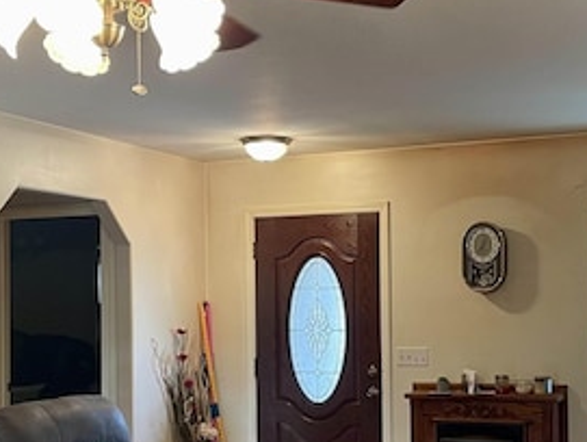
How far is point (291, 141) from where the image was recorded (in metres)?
6.03

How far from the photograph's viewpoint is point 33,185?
209 inches

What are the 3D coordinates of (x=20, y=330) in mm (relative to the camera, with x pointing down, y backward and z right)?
(716, -6560, -1770)

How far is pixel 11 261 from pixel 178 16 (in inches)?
193

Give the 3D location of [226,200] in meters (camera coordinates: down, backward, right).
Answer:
(-0.13, -6.88, -0.45)

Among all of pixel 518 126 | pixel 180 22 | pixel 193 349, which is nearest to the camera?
pixel 180 22

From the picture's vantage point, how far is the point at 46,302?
256 inches

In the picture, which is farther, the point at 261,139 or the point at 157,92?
the point at 261,139

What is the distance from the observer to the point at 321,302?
6.57 meters

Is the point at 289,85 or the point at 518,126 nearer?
the point at 289,85

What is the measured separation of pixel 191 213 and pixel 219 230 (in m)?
0.24

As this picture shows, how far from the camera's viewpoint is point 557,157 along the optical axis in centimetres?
592

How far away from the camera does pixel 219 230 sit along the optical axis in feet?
22.6

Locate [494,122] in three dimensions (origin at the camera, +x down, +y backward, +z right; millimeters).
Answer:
(-531, -5462, 1095)

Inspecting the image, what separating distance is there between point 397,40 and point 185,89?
1224 millimetres

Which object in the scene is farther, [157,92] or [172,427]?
[172,427]

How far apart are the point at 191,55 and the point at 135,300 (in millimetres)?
4102

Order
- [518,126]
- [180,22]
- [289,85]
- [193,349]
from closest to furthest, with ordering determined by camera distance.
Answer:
[180,22], [289,85], [518,126], [193,349]

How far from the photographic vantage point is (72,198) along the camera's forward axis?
572 cm

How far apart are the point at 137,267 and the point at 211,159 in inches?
40.9

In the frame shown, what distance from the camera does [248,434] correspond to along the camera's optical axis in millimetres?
6677

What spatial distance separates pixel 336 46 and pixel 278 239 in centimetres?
295

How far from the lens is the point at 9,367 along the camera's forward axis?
21.4 feet
